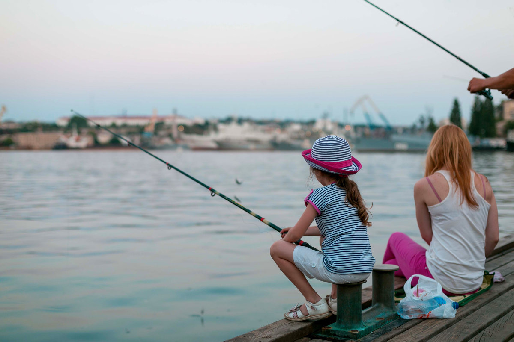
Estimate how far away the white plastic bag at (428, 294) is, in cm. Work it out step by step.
Edge pixels: (397, 306), (459, 306)
Physical span ≈ 32.4 cm
Span in the image = 459 − 397 = 62 px
Focal length ≈ 510 px
Depth = focal length × physical span / span in the image = 510 × 32.4 / 62 = 266.5 cm
